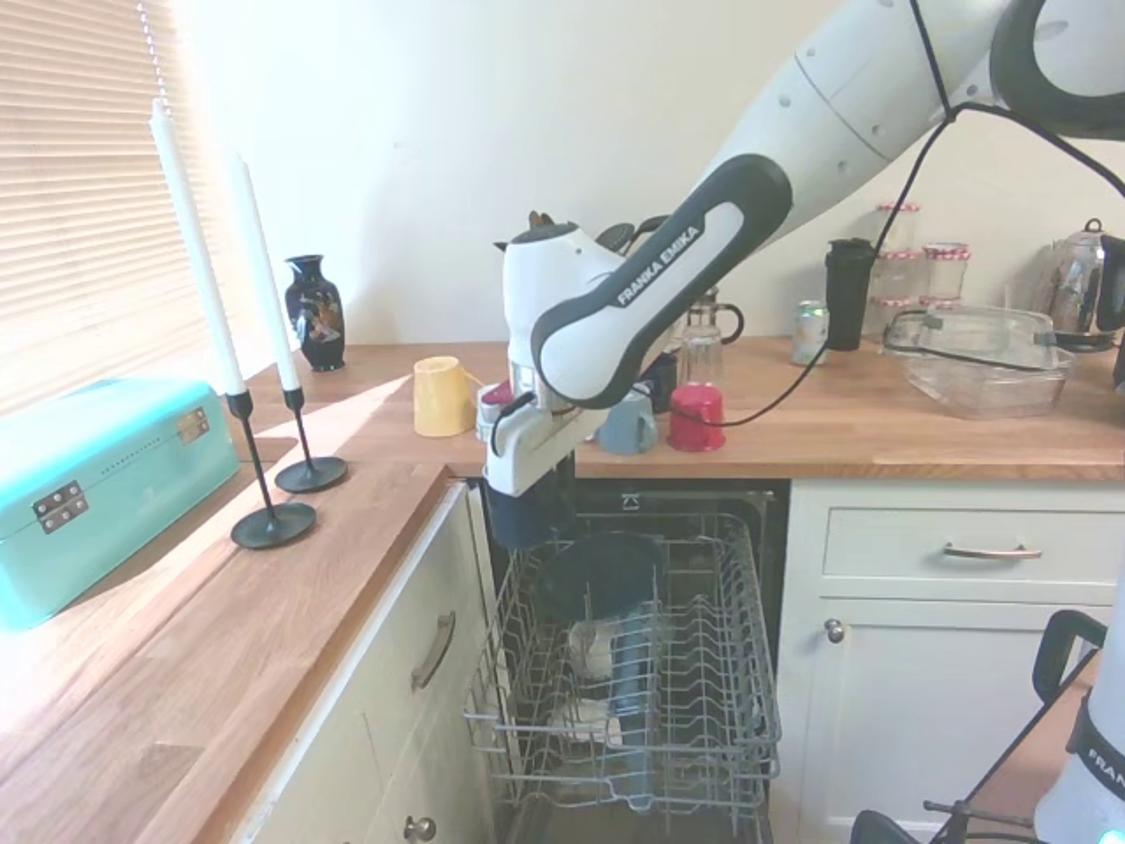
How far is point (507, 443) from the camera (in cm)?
70.5
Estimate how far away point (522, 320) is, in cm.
68.9
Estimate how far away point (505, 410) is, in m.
0.700
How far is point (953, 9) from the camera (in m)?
0.436
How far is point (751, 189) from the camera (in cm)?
49.4
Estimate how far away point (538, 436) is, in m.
0.739
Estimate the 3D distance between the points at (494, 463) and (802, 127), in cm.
41.6
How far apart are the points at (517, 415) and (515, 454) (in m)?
0.041
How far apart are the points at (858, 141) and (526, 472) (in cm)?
42.5
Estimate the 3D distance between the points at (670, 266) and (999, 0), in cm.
25.9
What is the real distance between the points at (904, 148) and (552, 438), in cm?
42.2
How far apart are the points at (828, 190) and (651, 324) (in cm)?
16.0
